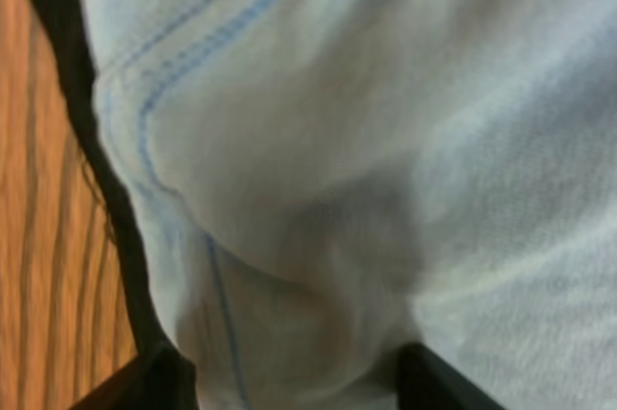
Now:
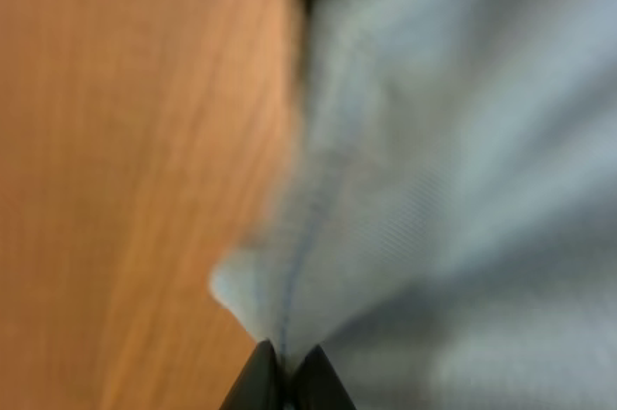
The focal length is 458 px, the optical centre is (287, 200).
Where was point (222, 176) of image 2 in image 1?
[41, 288]
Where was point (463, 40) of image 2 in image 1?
[319, 64]
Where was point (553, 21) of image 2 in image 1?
[450, 21]
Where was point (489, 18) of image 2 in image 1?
[352, 27]
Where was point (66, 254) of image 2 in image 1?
out of view
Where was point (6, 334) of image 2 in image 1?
out of view
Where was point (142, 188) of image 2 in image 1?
out of view
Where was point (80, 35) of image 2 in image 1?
out of view
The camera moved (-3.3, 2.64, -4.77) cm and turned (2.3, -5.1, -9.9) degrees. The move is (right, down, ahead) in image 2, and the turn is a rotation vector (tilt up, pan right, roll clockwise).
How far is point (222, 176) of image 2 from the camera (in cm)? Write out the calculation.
Same point in image 1: (41, 288)
Lens distortion: small
Without the rotation = (41, 288) rotated by (-2.3, 5.1, 9.9) degrees = (77, 264)
Parallax in x = 77 - 222 = -145 px
Pixels from centre = 77 - 287 = -210 px
Depth = (focal length * move right - pixels from centre * move ahead) / parallax = (458 * (-3.3) - (-210) * (-4.77)) / (-145) = (-1511.4 - 1001.7) / (-145) = -2513.1 / (-145) = 17.3 cm
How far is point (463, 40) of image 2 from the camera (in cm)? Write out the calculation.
Same point in image 1: (319, 64)
Lens distortion: small
Without the rotation = (319, 64) rotated by (-2.3, 5.1, 9.9) degrees = (381, 93)
Parallax in x = 381 - 463 = -82 px
Pixels from centre = 381 - 287 = 94 px
Depth = (focal length * move right - pixels from centre * move ahead) / parallax = (458 * (-3.3) - 94 * (-4.77)) / (-82) = (-1511.4 - (-448.38)) / (-82) = -1063.02 / (-82) = 13.0 cm
